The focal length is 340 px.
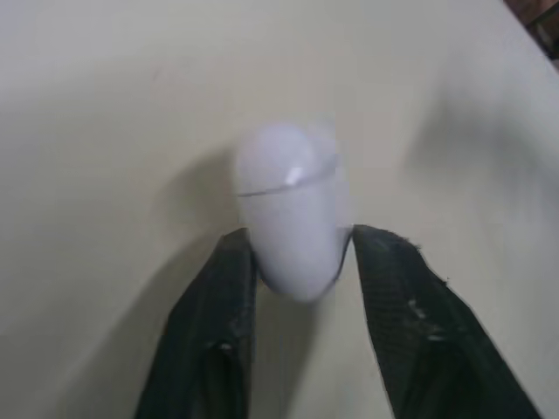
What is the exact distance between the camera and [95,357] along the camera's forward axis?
0.079 metres

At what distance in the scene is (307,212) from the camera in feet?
0.244

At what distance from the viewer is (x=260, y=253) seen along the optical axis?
3.13 inches

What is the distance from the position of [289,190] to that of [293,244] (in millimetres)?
12

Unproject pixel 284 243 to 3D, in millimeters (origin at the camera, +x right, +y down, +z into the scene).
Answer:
(1, 7, 75)

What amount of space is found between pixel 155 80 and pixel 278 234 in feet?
0.260

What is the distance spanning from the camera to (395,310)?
2.68 inches

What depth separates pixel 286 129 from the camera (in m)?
0.086

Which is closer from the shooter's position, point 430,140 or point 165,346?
point 165,346

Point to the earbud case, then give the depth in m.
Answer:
(288, 209), 0.073 m

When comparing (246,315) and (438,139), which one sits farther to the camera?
(438,139)

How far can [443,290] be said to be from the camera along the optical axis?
0.221 feet

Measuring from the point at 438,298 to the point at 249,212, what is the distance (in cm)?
4.3

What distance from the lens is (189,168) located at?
111 mm

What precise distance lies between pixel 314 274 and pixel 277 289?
1.0 cm

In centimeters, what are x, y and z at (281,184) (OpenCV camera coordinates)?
(0.0, -0.5, 7.2)

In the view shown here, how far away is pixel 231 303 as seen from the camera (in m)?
0.064
